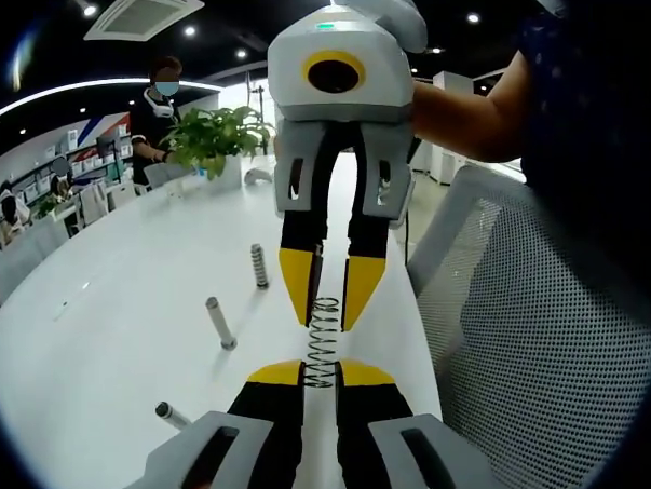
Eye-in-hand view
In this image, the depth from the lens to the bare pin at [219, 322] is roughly 17.4 cm.
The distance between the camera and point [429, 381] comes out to 15.6 cm.
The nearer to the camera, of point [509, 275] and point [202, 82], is point [509, 275].
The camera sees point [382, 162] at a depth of 12.3 cm.
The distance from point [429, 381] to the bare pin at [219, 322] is 18.9 cm.
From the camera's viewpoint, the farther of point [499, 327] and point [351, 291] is point [499, 327].
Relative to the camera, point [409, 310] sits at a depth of 23.5 cm.
